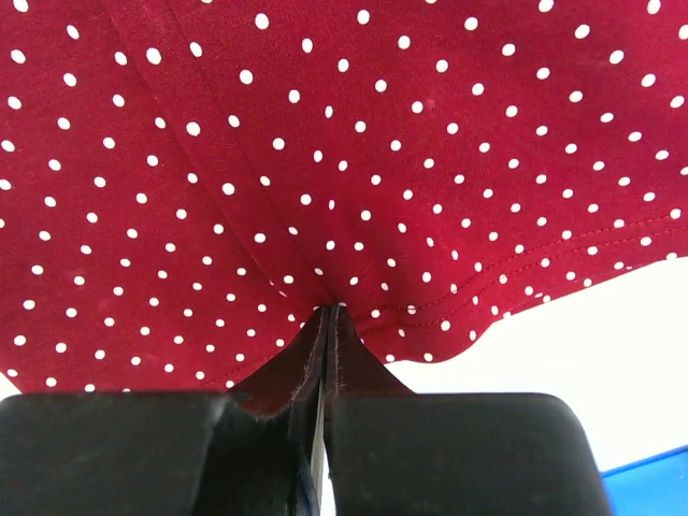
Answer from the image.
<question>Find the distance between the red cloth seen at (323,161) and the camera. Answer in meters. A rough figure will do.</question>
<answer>It's about 0.13m away.</answer>
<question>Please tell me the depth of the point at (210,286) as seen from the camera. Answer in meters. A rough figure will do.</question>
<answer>Its depth is about 0.15m.</answer>
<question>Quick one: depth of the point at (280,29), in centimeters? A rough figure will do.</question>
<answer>Maybe 11cm.</answer>
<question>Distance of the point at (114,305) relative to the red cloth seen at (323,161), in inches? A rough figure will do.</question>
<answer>~3in</answer>
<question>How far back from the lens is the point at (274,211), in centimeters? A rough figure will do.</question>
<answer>That's 14cm.</answer>
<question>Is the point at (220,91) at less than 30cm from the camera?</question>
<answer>Yes</answer>
